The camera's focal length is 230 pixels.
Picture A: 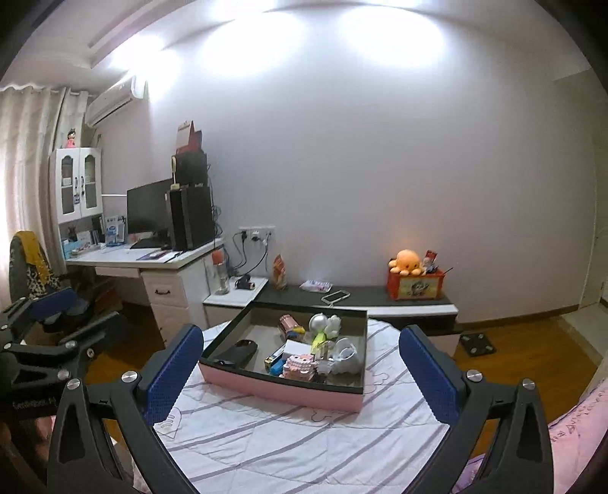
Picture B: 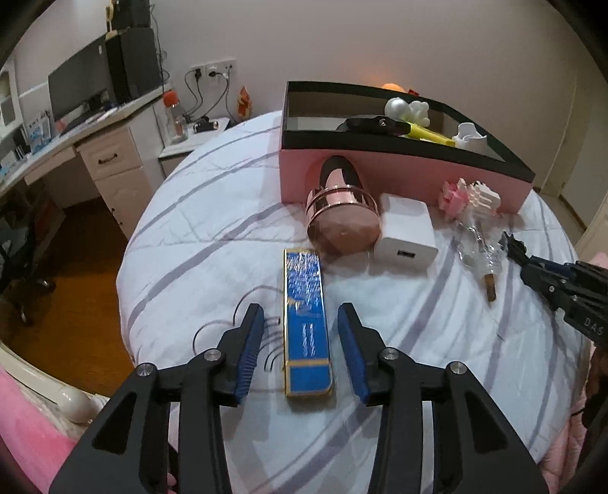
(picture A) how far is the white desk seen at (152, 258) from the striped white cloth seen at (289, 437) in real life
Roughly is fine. roughly 120 cm
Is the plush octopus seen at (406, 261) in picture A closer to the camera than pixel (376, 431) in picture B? no
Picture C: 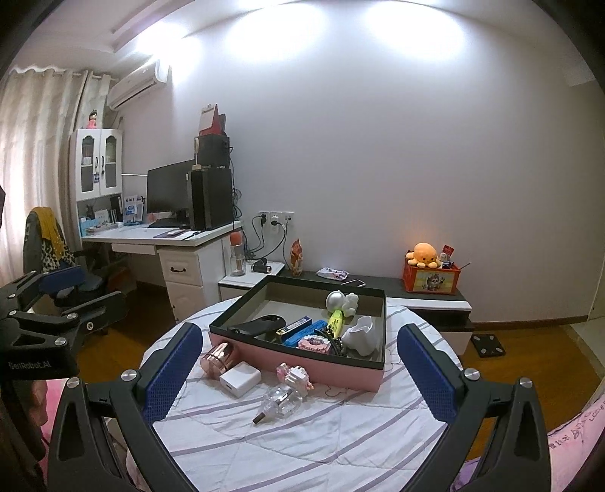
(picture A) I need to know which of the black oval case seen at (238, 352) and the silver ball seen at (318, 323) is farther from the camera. the silver ball
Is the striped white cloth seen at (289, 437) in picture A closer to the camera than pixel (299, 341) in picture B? no
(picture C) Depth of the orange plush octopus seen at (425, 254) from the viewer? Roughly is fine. roughly 114 cm
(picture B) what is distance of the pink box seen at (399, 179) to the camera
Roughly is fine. roughly 16 cm
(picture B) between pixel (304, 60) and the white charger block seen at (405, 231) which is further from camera pixel (304, 60)
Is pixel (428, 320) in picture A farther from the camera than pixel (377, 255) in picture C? no
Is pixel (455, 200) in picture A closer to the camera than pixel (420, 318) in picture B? no
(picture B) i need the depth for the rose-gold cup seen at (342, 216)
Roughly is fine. roughly 13 cm
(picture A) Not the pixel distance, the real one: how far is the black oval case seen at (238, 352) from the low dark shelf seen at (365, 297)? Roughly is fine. roughly 107 cm
